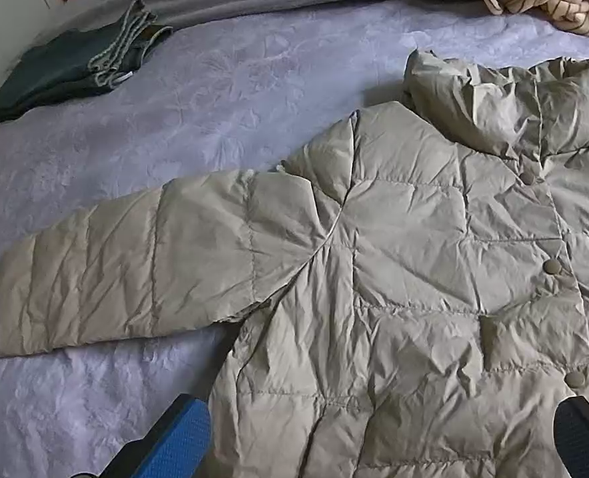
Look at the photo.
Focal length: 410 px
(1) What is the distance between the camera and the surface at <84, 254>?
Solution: 404 mm
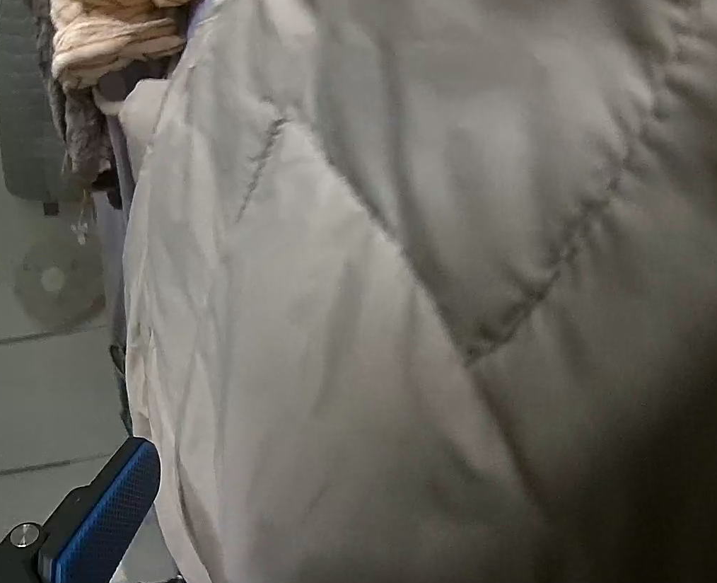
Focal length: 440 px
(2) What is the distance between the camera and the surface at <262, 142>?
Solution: 74 mm
